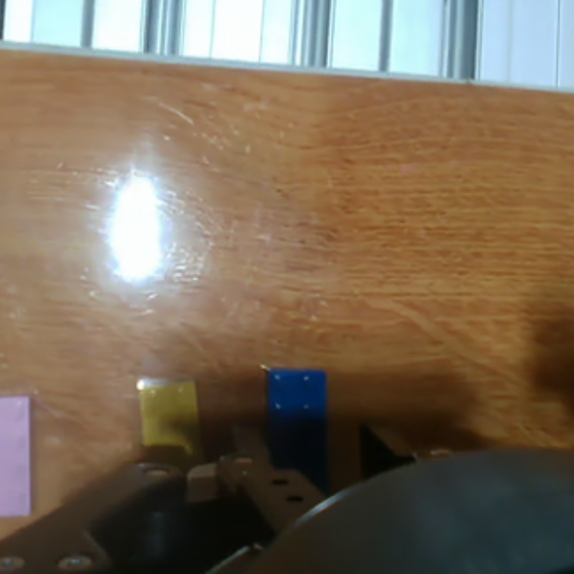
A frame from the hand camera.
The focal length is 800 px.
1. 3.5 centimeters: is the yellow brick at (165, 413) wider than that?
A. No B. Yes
A
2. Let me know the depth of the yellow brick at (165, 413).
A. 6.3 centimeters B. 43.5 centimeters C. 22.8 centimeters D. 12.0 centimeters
C
